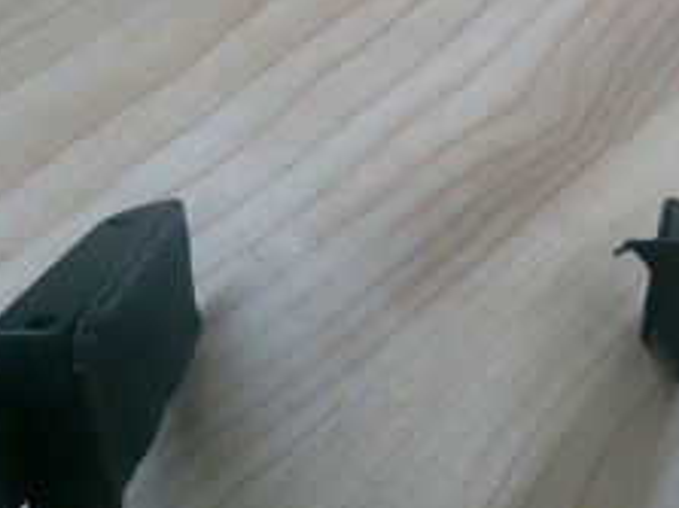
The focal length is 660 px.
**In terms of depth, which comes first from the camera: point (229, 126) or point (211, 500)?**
Pretty sure it's point (211, 500).

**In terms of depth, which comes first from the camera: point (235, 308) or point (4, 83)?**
Pretty sure it's point (235, 308).

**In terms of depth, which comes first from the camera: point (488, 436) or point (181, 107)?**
Pretty sure it's point (488, 436).

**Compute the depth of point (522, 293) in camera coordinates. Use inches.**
It's about 4.3 inches away.

